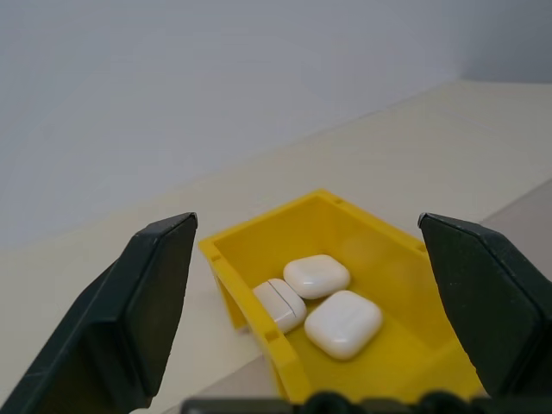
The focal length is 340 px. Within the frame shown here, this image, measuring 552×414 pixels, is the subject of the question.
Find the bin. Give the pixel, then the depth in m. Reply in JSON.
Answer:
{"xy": [260, 328], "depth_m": 0.168}

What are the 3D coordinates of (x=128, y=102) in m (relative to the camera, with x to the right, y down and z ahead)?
(-0.205, -0.149, 0.468)

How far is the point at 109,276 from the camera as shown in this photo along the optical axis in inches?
2.58

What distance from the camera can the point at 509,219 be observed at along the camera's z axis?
1.053 ft

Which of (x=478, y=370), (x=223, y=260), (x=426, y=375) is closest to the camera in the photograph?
(x=478, y=370)

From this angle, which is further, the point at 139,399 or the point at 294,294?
the point at 294,294

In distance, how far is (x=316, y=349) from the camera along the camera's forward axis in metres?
0.232

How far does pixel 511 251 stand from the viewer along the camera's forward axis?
7.1cm

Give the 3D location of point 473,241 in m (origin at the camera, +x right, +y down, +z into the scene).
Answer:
(0.045, 0.008, 0.077)

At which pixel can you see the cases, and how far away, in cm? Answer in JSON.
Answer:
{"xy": [344, 323], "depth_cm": 22.4}

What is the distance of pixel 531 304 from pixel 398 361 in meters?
0.174

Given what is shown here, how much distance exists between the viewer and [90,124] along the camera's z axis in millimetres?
455

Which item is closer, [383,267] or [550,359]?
[550,359]

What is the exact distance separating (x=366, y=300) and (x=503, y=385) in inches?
6.96

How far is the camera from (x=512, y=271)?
6.7 cm

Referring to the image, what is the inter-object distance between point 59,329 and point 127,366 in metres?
0.014

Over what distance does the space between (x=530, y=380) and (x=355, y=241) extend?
0.616 ft

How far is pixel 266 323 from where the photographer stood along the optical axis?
0.558 feet

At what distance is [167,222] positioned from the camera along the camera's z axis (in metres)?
0.088
